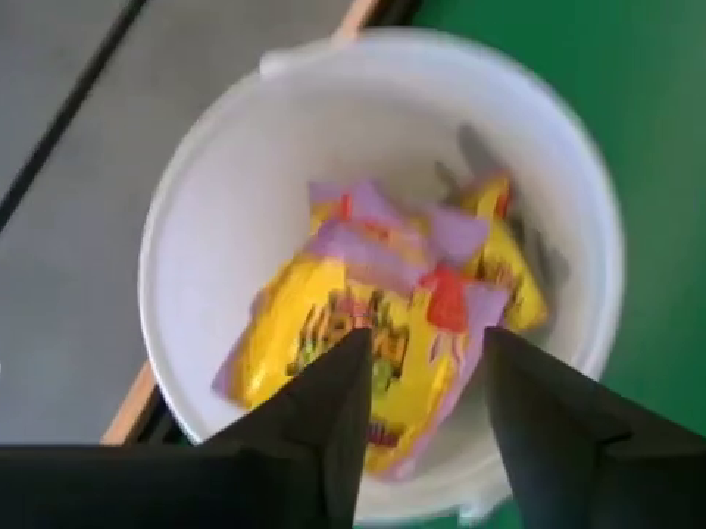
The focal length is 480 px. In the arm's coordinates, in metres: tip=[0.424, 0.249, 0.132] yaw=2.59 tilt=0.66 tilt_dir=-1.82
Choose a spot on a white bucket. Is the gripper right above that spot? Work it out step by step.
White bucket: at (211, 206)
Spot straight below the gripper: (454, 365)
Error right in the image ≈ -0.079 m
Error up in the image ≈ 0.055 m
Image right, in the arm's axes = (cos(yaw), sin(yaw)) = (cos(2.59), sin(2.59)) = (-0.852, 0.524)
Image up, in the arm's axes = (-sin(yaw), cos(yaw)) = (-0.524, -0.852)
Move = error right × image right + error up × image up = -0.079 × (-0.852, 0.524) + 0.055 × (-0.524, -0.852) = (0.038, -0.088) m
New position = tip + move = (0.424, 0.249) + (0.038, -0.088) = (0.462, 0.161) m
Length of the move = √(0.038² + (-0.088)²) = 0.096 m
Lined up (within 0.02 m)? 0.096 ≥ 0.02, so no
